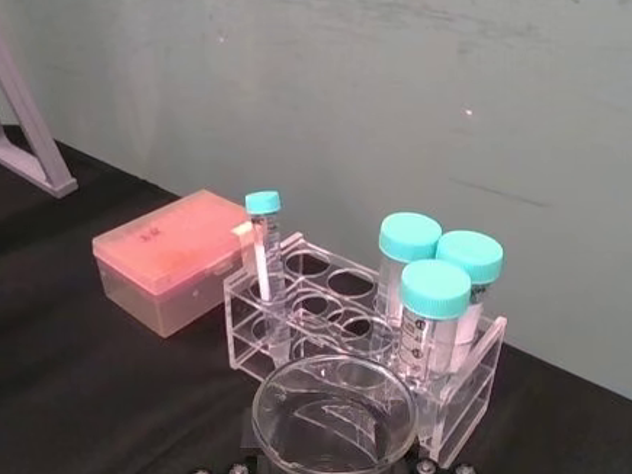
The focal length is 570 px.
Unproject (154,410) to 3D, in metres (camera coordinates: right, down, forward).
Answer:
(-0.105, 0.113, 0.370)

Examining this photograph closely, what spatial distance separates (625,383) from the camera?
702mm

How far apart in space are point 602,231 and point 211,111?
61.7cm

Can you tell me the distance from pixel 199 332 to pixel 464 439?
7.85 inches

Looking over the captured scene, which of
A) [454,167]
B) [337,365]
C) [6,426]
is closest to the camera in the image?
[337,365]

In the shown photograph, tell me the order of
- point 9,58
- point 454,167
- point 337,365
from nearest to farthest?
point 337,365 < point 9,58 < point 454,167

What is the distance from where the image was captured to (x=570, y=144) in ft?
2.03

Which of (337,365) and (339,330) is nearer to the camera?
(337,365)

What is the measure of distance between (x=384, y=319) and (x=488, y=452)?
4.01 inches

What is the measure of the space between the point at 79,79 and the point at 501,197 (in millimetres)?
907

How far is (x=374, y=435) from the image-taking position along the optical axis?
0.508 feet

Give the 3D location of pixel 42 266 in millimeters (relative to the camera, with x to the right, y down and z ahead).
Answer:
(-245, 27, 500)

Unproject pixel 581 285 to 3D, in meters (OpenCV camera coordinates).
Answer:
(0.308, 0.056, 0.682)

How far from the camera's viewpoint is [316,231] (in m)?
0.92

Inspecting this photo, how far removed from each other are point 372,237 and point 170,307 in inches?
18.87

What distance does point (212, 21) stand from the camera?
86.1cm

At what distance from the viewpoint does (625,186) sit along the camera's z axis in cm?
60.5

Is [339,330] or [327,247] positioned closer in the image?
[339,330]

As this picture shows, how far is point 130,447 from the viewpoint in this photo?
34.8cm

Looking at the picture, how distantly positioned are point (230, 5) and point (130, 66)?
31.0 cm

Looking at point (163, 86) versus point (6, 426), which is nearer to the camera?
point (6, 426)

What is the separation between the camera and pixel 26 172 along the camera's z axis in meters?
0.63

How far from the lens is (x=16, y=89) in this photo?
55.3cm
